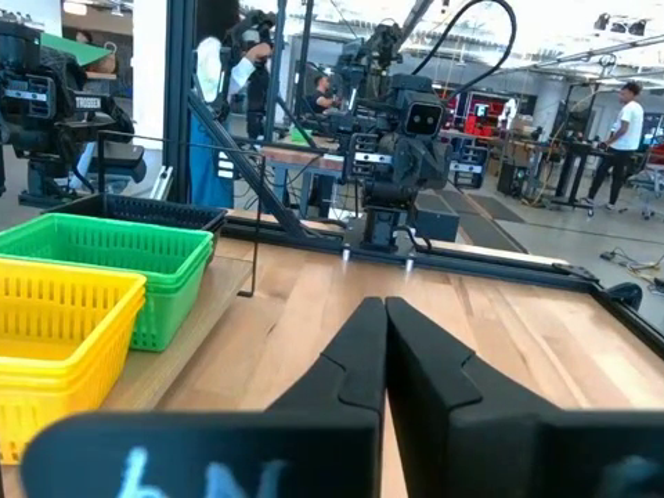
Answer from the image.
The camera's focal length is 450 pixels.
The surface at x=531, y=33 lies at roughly 4.336m from the camera.
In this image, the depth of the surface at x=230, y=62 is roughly 2.154m.
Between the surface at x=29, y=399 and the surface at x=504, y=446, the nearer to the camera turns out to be the surface at x=504, y=446.
